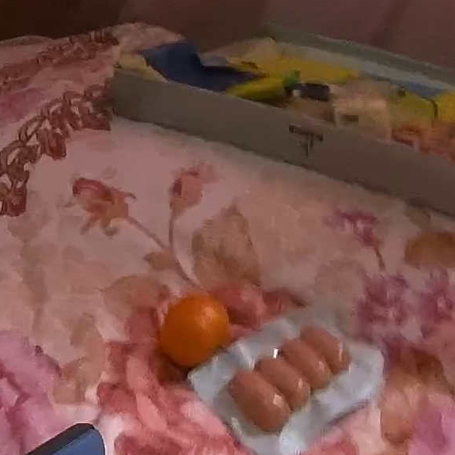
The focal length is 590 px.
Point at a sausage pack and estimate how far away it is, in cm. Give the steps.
Location: (290, 378)
Opposite edges: (256, 331), (330, 425)
Size in the image = √((330 - 256)² + (425 - 331)²) = 120 px
Real size ≈ 6.2 cm
Distance from the camera = focal length × real size / size in the image = 590 × 6.2 / 120 = 30.5 cm
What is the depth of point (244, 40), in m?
0.577
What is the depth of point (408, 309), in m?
0.323
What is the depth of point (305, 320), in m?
0.326
